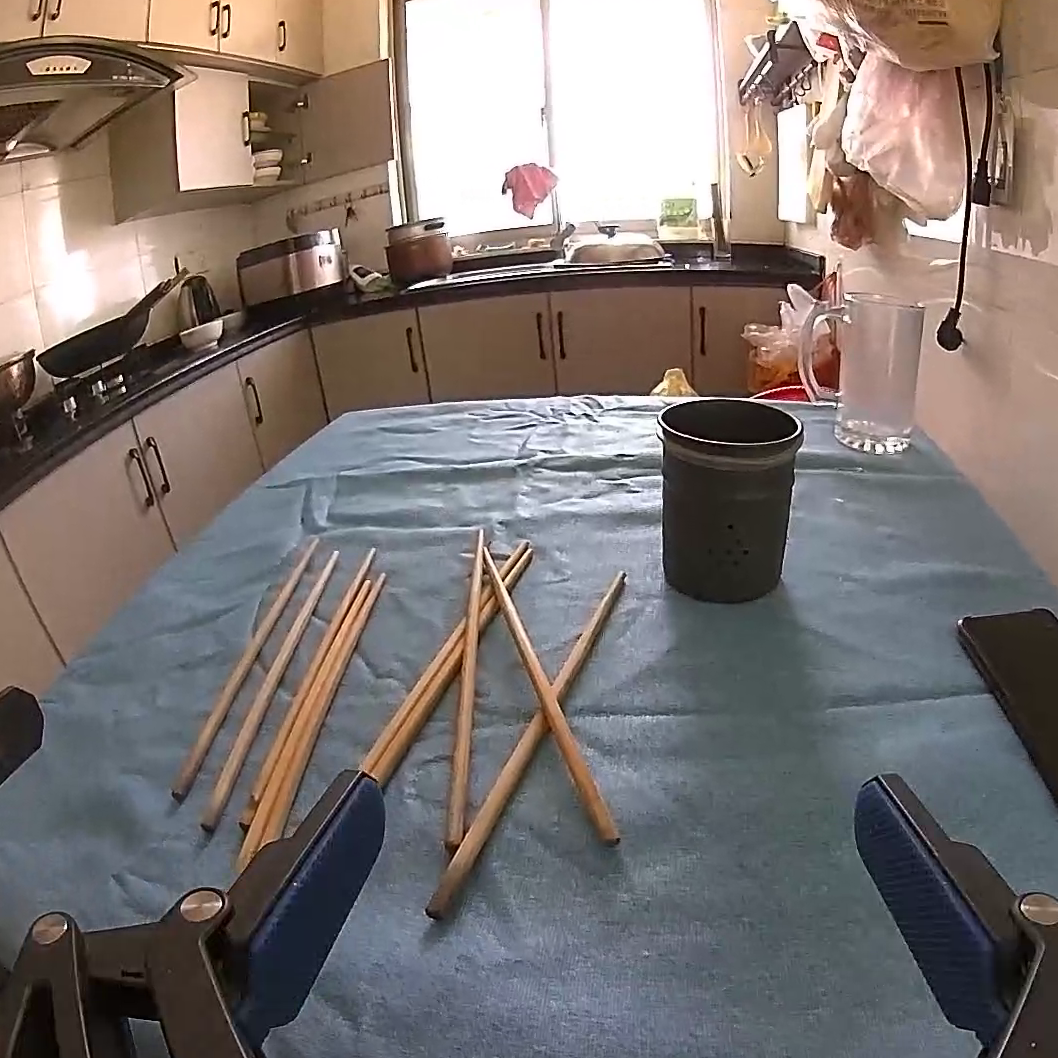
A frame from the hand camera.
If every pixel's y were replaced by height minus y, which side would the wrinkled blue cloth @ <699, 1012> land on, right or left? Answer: Right.
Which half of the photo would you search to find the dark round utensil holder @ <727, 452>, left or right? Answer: Right.
